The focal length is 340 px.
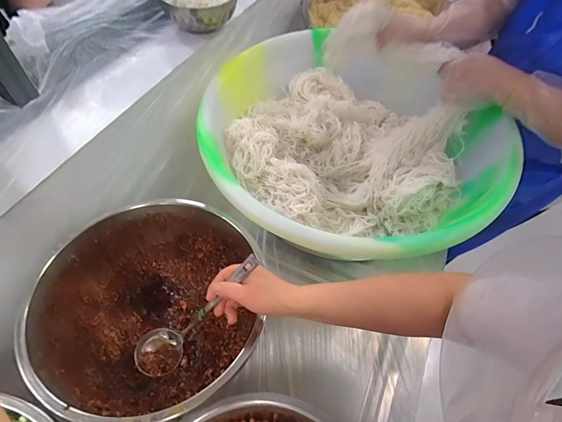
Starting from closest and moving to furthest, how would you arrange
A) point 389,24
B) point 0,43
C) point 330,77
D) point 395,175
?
point 0,43 → point 389,24 → point 395,175 → point 330,77

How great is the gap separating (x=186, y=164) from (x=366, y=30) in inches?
18.35

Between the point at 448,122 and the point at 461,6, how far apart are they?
250 millimetres

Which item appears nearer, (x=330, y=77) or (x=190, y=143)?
(x=190, y=143)

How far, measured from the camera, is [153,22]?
0.750m

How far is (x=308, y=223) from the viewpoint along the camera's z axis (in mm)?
651

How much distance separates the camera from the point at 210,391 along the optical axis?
1.413ft

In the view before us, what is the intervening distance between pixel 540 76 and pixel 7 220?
93.1 centimetres

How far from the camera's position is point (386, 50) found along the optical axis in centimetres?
64.9

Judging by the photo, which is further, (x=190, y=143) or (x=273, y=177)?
(x=190, y=143)

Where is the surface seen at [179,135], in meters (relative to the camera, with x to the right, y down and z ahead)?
(-0.225, -0.167, 0.744)

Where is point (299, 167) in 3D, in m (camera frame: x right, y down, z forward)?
(0.038, -0.088, 0.682)

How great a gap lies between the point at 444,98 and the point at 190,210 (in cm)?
54.3

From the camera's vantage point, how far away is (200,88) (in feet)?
2.569

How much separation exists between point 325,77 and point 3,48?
2.093 feet

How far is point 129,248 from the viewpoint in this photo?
0.643 m

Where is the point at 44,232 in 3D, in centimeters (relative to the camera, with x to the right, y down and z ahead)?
(-37.5, 3.5, 53.5)

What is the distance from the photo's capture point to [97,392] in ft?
1.717

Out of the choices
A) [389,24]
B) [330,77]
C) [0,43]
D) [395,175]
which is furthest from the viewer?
[330,77]

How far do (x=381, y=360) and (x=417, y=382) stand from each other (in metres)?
0.067

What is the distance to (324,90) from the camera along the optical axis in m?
0.860

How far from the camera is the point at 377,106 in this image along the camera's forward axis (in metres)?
0.934

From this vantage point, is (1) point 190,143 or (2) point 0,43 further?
(1) point 190,143
